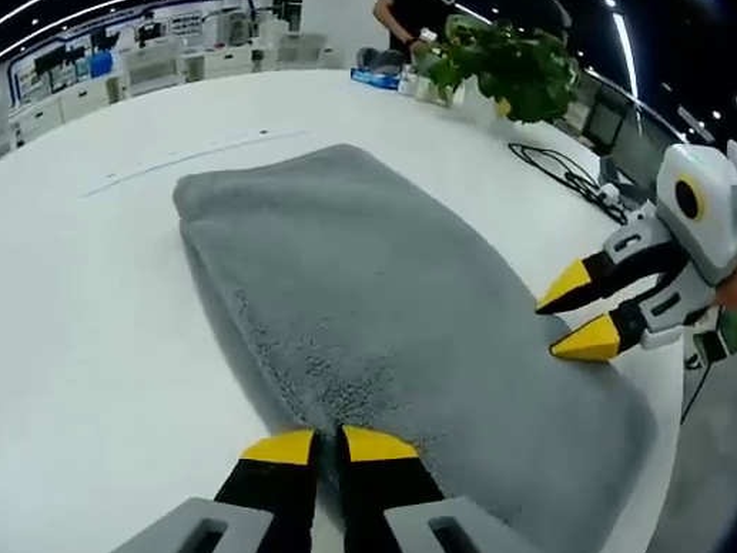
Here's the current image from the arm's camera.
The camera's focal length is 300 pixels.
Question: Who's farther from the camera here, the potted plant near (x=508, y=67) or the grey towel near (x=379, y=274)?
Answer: the potted plant

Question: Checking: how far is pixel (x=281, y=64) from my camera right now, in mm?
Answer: roughly 2010 millimetres

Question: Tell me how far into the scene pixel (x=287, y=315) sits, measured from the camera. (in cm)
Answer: roughly 14.3 centimetres

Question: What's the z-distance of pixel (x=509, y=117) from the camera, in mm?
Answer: roughly 547 millimetres

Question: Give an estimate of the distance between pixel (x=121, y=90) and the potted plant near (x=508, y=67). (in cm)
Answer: roughly 259.9 centimetres

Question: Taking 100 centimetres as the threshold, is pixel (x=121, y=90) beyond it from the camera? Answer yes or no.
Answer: yes

